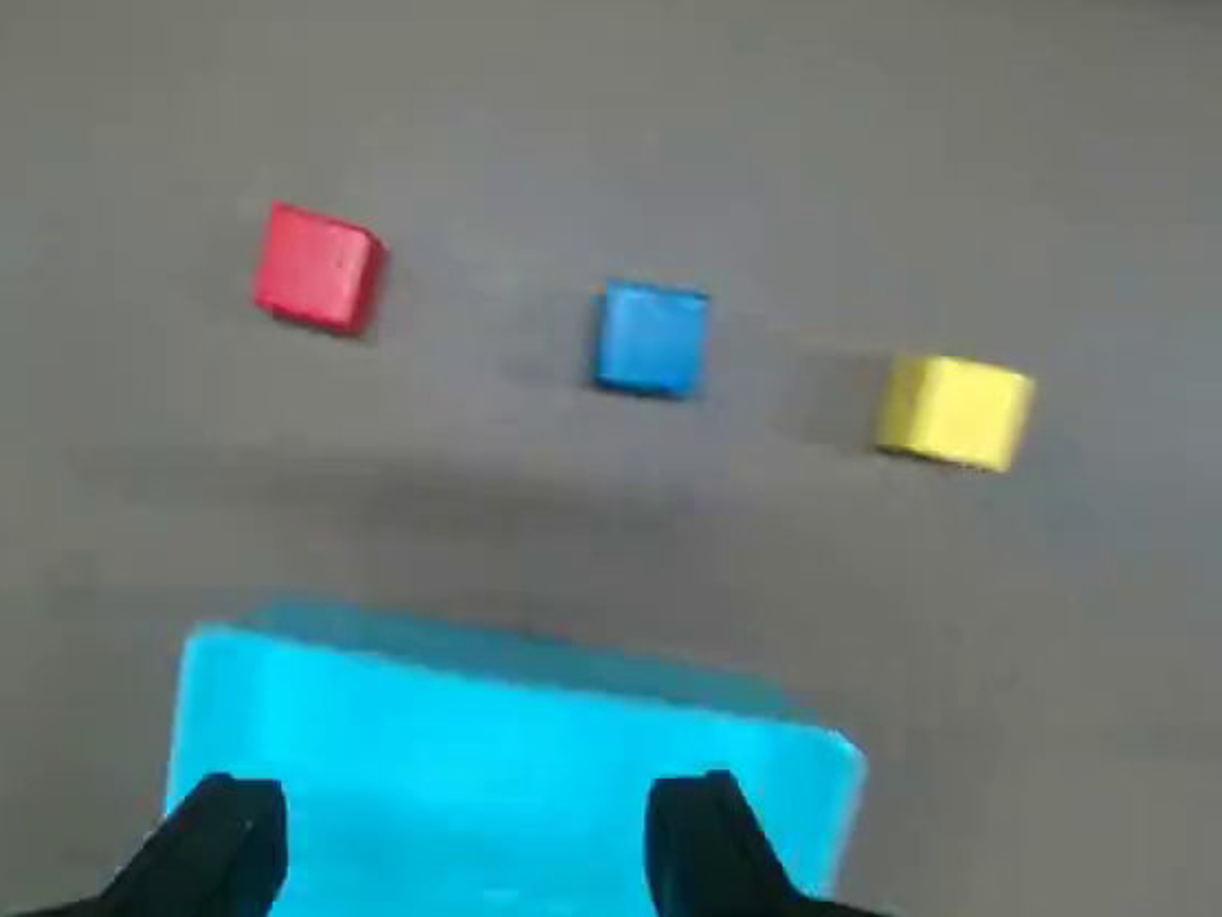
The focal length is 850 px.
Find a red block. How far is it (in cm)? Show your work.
Location: (319, 267)
Edges: (261, 255), (380, 289)
Span in pixels = √((380 - 261)² + (289 - 255)²) = 124 px
True span ≈ 6.1 cm
Distance = focal length · true span / span in pixels = 850 · 6.1 / 124 = 41.8 cm
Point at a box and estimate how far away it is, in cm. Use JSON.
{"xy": [521, 757], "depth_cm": 50.4}
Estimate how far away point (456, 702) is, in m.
0.498
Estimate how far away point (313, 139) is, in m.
0.446
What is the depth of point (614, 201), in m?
0.454
